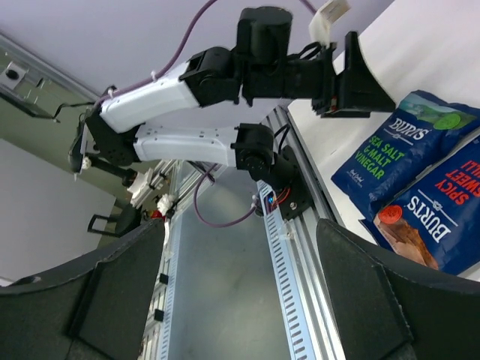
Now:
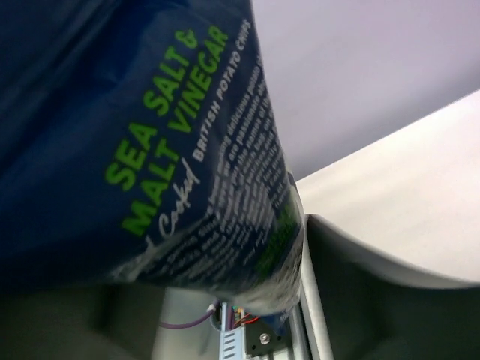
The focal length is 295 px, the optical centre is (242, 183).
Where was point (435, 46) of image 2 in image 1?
out of view
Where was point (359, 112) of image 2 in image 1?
hidden
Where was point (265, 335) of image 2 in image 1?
[293, 203]
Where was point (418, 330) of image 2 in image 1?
on the gripper
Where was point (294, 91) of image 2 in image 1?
hidden
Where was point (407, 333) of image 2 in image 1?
on the gripper
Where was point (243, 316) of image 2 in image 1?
[276, 198]
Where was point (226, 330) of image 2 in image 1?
[267, 214]
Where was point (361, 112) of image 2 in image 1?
hidden
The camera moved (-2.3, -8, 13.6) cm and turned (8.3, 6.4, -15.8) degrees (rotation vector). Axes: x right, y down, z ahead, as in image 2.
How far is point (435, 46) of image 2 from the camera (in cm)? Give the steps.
In image 1: out of view, so can't triangulate
Depth by eye ≈ 57.2 cm
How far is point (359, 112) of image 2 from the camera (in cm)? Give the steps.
In image 1: hidden, so can't triangulate
Depth by eye ≈ 64.1 cm
